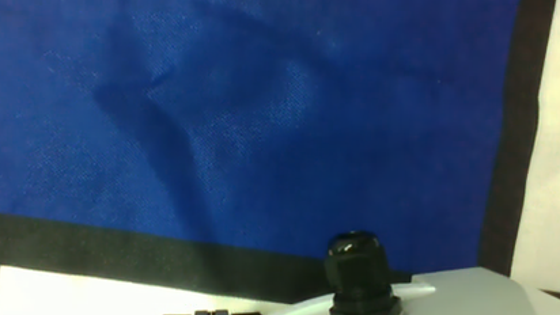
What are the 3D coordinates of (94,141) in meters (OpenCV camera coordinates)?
(-0.094, -0.008, 0.305)

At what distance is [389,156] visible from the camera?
0.330 metres

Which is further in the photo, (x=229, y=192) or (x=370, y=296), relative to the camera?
(x=229, y=192)

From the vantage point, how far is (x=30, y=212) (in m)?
0.301

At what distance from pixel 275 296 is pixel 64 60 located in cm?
16.3

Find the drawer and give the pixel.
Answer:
[464, 312]

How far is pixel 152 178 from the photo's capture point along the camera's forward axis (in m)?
0.310

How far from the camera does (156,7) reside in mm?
307

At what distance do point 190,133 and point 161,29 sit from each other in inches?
2.18

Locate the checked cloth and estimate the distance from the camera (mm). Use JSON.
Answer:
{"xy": [151, 63], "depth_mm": 308}

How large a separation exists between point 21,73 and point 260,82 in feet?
0.397

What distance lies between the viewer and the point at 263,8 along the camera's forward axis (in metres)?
0.315

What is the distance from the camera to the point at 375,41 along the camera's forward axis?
1.067ft

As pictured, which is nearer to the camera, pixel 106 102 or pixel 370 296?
pixel 370 296

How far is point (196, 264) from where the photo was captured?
0.316 meters

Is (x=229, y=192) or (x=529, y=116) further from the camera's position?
(x=529, y=116)

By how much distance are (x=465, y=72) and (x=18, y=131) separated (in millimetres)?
233

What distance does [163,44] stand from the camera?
1.011ft

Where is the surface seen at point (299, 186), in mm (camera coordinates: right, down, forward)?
(10, 15, 323)
